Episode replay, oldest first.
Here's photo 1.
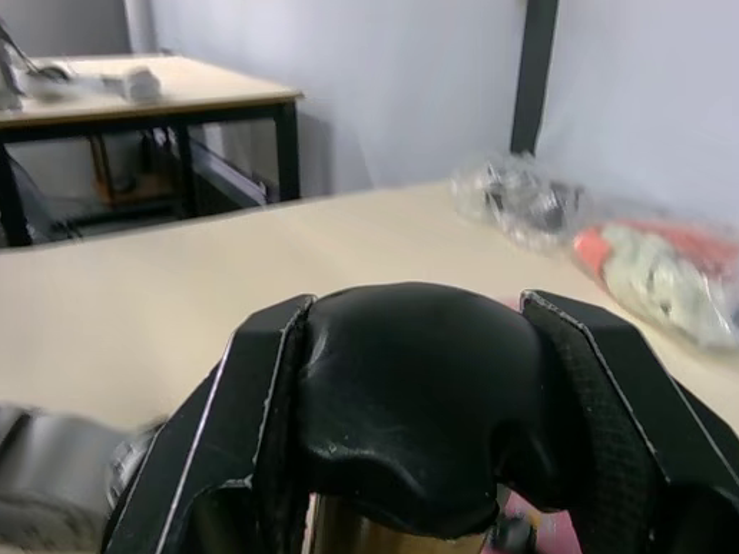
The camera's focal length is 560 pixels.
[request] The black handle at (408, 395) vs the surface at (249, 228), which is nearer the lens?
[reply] black handle at (408, 395)
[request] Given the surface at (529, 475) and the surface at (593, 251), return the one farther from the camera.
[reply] surface at (593, 251)
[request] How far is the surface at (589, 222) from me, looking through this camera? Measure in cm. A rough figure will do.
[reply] 75
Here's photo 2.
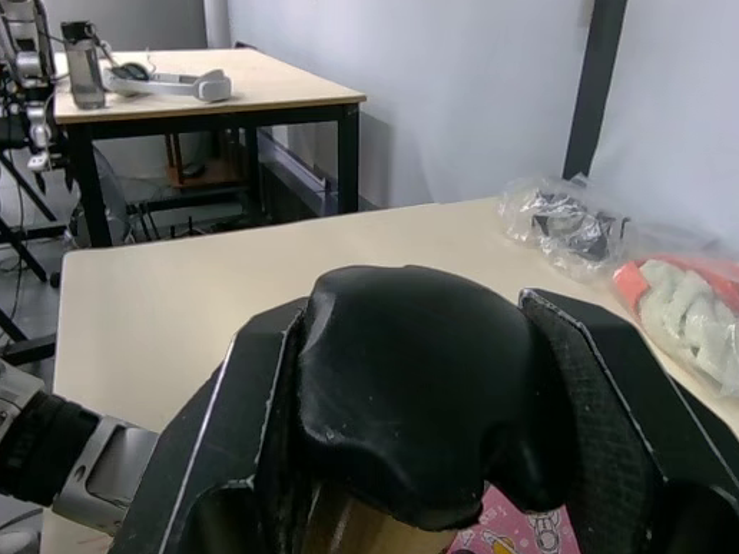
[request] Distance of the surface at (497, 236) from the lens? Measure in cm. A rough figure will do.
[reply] 90
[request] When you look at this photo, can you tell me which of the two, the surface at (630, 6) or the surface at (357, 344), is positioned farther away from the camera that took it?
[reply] surface at (630, 6)
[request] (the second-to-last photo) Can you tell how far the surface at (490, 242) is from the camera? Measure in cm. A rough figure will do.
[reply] 78
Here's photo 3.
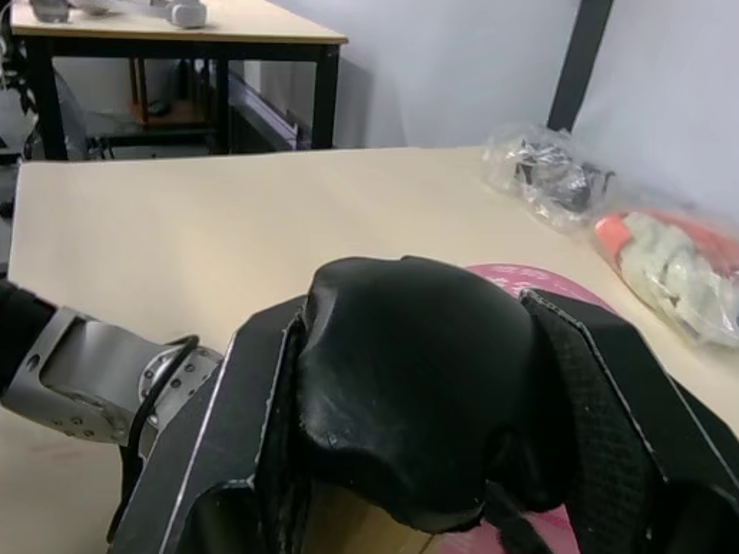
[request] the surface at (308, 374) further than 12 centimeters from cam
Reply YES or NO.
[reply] NO
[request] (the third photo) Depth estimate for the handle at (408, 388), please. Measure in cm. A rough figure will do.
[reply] 7
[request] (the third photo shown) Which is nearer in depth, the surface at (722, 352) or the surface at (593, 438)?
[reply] surface at (593, 438)
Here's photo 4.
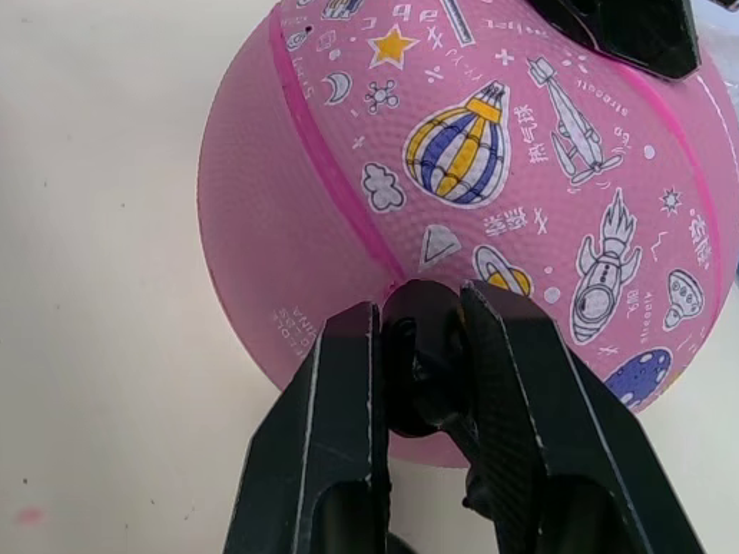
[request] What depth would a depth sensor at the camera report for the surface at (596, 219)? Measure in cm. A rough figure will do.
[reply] 11
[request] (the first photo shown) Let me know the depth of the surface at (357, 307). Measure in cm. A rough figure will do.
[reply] 8
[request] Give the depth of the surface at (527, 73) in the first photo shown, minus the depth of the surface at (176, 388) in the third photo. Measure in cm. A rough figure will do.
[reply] 78
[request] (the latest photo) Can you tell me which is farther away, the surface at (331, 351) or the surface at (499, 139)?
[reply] surface at (499, 139)
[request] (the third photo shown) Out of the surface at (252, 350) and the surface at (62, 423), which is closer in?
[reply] surface at (252, 350)
